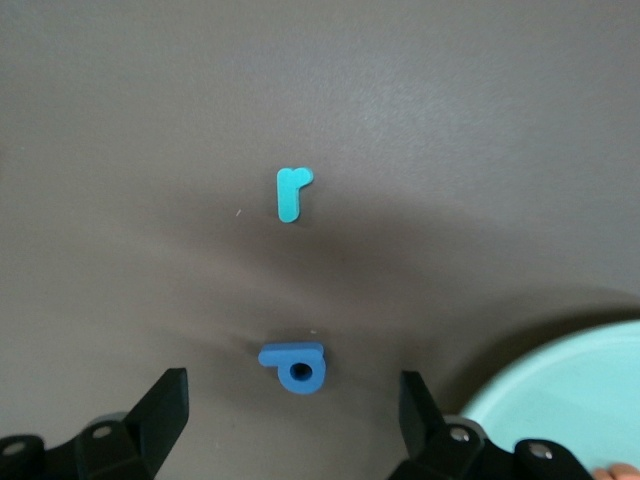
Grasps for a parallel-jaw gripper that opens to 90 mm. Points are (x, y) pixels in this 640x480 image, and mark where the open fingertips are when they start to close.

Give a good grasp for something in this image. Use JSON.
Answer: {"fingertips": [[290, 323], [301, 404]]}

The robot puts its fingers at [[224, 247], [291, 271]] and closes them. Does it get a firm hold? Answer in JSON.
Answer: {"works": false, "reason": "misses"}

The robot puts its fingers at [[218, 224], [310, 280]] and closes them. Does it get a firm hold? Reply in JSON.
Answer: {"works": false, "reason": "misses"}

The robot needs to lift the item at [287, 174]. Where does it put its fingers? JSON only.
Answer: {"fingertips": [[255, 177], [326, 207]]}

